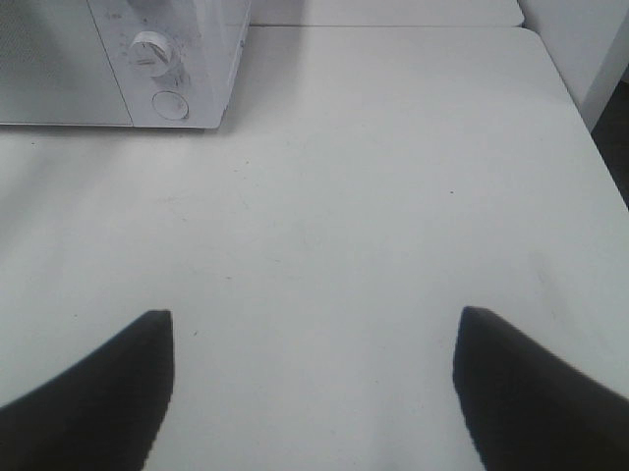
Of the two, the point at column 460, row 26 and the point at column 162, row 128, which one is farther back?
the point at column 460, row 26
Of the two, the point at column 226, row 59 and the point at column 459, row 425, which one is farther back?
the point at column 226, row 59
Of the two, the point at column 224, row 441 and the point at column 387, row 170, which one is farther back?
the point at column 387, row 170
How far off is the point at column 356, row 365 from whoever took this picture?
36.8 centimetres
